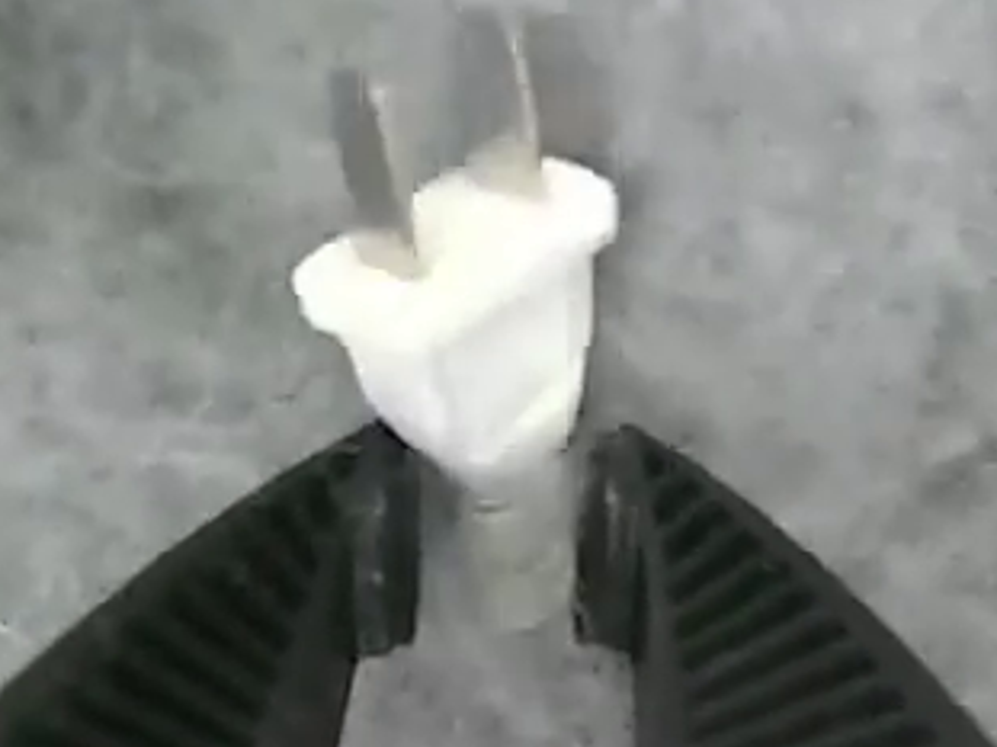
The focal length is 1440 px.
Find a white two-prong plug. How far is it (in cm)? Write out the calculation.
Pixel: (456, 293)
Opposite edges: (414, 446), (503, 19)
Size in the image = sqrt((503 - 414)^2 + (446 - 19)^2) = 436 px
Actual size ≈ 3.4 cm
Depth = focal length * actual size / size in the image = 1440 * 3.4 / 436 = 11.2 cm
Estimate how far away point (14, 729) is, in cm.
8.5
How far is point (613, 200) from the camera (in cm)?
11.6
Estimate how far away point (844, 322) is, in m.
0.12
